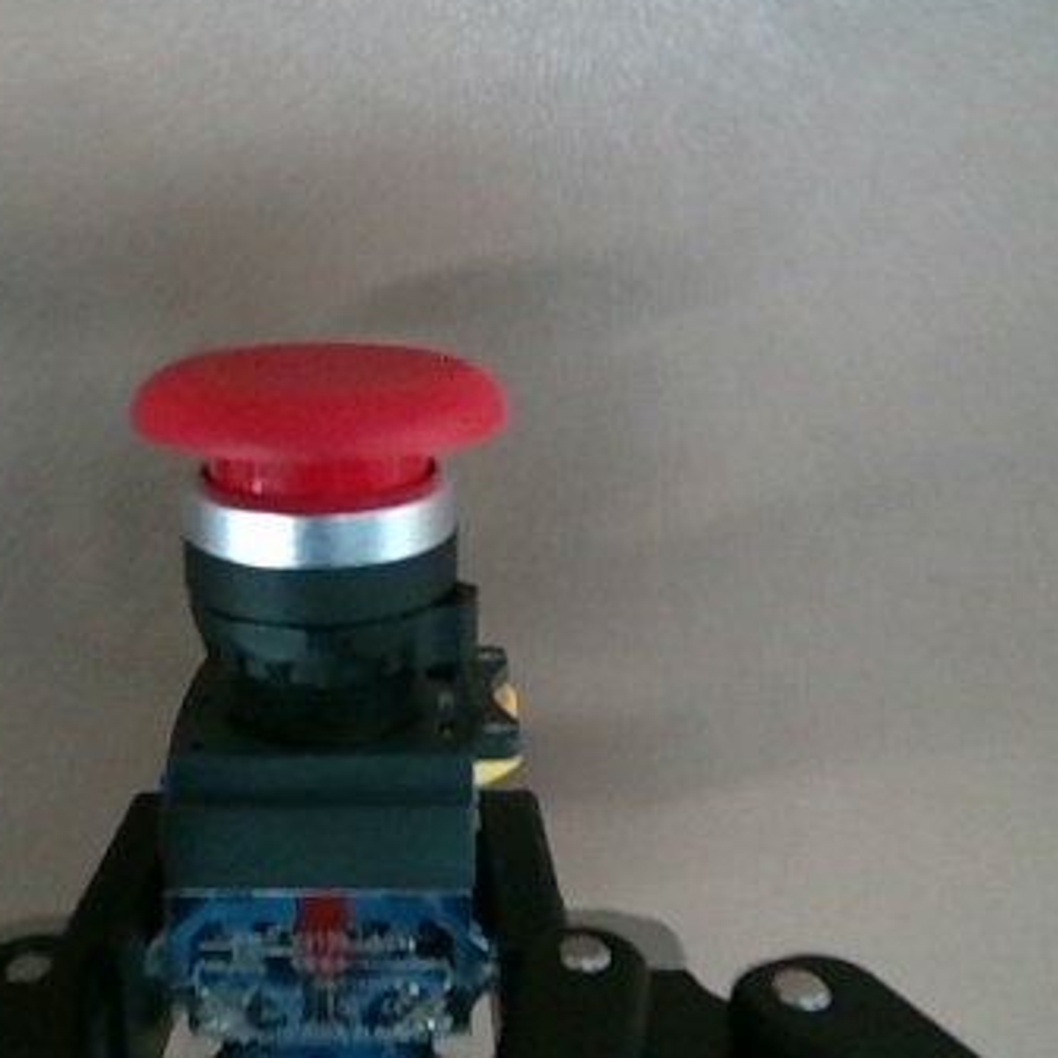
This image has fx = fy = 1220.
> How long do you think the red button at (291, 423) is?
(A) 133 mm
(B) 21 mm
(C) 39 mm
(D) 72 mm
(C)
